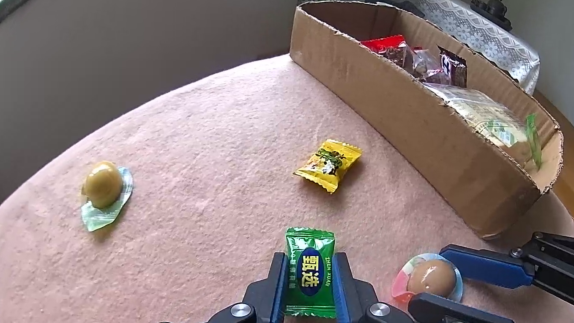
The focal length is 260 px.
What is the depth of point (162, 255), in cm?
11.8
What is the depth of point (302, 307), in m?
0.110
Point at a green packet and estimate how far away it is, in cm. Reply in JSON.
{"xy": [309, 247], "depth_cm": 12.3}
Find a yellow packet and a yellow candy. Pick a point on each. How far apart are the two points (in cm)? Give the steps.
Yellow packet: pixel (325, 169), depth ≈ 15.4 cm
Yellow candy: pixel (102, 188), depth ≈ 11.8 cm
Offset in the image plane ≈ 13.3 cm
Depth offset = 15.4 − 11.8 = 3.6 cm
Straight-line distance = √(offset in the image plane² + depth offset²) = √(13.3² + 3.6²) = 13.8 cm
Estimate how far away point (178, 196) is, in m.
0.139
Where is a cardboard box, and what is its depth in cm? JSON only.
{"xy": [485, 186], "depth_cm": 13.0}
